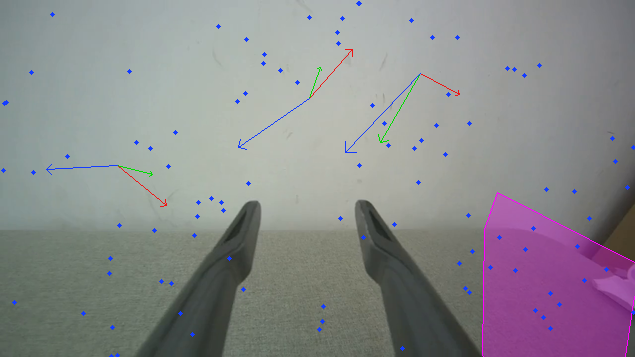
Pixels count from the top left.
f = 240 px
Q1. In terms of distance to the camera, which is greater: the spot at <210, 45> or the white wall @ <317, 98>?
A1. white wall @ <317, 98>

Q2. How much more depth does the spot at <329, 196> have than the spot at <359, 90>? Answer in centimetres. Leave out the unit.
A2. 6.7

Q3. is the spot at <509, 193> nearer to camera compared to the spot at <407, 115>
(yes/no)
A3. No

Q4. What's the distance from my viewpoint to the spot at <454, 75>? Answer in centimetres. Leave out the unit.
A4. 44.0

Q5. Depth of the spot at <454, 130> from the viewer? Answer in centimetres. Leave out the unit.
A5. 48.6

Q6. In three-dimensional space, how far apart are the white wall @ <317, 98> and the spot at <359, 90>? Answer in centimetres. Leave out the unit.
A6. 7.4

